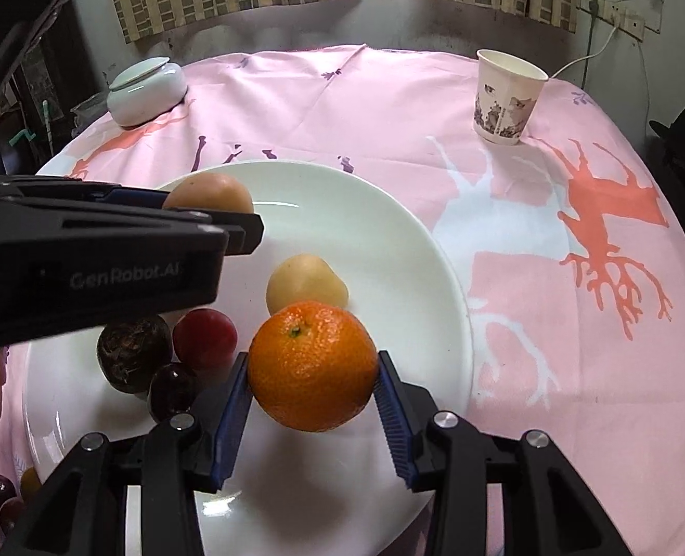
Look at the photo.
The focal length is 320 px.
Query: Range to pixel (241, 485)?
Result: 117 mm
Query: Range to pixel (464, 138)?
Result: 276 mm
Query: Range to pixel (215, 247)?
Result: 74 mm
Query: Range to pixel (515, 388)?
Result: 139 mm
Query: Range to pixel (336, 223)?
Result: 193 mm
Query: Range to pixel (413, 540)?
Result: 101 mm
